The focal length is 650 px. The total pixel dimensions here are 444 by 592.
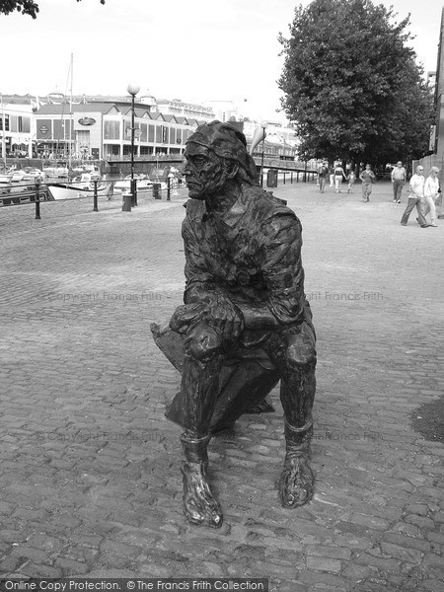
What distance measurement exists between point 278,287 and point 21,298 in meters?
5.65

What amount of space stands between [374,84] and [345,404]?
127 ft

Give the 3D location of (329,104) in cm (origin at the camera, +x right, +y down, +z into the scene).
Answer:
(647, -1160, 3953)

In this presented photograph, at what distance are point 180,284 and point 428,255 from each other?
558 centimetres

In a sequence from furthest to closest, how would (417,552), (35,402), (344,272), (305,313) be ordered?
(344,272)
(35,402)
(305,313)
(417,552)

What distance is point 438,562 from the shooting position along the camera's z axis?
277 cm

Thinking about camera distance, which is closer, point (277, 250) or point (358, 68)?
point (277, 250)

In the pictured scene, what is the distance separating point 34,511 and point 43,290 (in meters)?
5.79

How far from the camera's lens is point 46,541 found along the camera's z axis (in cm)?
284

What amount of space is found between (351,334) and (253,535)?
12.7 feet

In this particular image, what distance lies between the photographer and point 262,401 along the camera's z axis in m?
4.18

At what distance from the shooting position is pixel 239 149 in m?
3.25

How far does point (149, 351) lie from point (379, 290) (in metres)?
4.17

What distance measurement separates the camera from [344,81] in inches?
1572

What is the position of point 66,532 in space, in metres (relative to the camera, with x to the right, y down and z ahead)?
(-0.69, 1.06, 2.92)

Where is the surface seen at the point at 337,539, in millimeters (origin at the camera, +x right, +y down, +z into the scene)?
(520, 1090, 2930)

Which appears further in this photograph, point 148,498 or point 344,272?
point 344,272

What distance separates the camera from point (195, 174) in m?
3.19

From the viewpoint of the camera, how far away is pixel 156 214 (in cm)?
2019

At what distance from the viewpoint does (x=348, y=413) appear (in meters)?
4.45

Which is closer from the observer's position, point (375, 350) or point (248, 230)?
point (248, 230)

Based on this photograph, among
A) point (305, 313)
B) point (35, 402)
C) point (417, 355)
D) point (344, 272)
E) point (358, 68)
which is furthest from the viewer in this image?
point (358, 68)

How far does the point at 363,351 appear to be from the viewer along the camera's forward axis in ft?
19.6
